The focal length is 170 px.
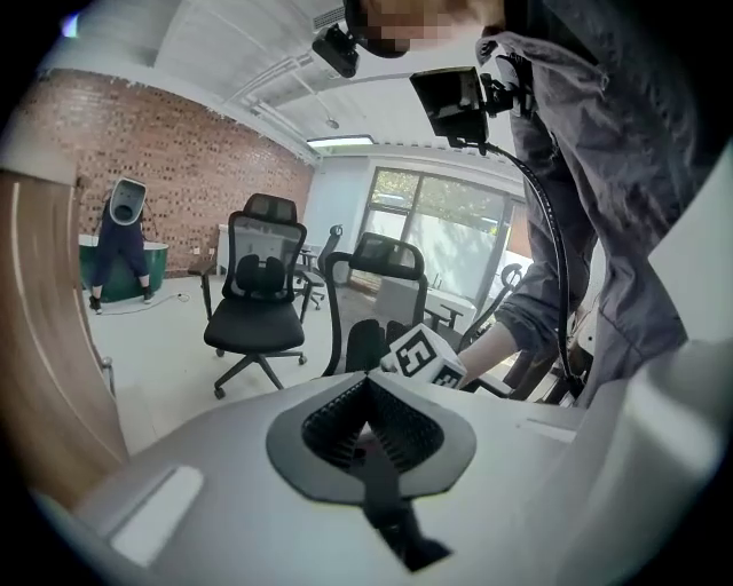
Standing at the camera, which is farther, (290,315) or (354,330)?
(290,315)

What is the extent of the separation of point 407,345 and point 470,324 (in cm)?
246.0

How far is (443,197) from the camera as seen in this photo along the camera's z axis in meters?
2.878

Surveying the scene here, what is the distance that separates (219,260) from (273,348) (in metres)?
2.608

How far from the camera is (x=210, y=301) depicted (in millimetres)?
761

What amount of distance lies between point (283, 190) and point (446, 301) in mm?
3574

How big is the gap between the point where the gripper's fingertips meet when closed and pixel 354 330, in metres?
0.568

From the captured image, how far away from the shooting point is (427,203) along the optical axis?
3.014 m

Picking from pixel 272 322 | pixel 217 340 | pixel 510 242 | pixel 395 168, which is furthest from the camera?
pixel 395 168

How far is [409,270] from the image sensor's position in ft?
2.599

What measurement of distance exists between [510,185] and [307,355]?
3.825m

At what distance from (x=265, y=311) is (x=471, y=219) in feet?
11.145

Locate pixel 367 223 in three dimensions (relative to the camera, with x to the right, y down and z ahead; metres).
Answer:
(0.021, -1.376, 3.533)

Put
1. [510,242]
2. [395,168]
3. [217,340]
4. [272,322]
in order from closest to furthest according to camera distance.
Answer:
1. [217,340]
2. [272,322]
3. [510,242]
4. [395,168]

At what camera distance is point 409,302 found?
83.1 cm

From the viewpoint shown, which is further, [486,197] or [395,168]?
[395,168]

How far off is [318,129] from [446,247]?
3263 millimetres

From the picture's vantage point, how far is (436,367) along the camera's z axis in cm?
17.1

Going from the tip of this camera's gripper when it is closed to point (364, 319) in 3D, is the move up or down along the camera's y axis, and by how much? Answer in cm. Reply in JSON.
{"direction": "down", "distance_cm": 7.5}

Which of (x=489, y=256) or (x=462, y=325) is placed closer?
(x=462, y=325)

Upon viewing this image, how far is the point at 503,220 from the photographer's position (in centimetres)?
250.3

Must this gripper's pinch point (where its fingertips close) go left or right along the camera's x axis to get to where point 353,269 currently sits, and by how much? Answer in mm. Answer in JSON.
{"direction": "left", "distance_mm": 61}

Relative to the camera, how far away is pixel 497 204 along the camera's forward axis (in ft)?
8.207

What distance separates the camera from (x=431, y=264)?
3131mm

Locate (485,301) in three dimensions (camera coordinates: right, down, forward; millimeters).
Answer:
(2172, 240, 2796)

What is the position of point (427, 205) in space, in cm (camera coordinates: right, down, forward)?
(117.8, -159.1, 301.9)

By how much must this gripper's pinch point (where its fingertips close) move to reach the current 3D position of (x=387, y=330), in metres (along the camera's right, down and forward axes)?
(0.086, 0.128, 0.625)
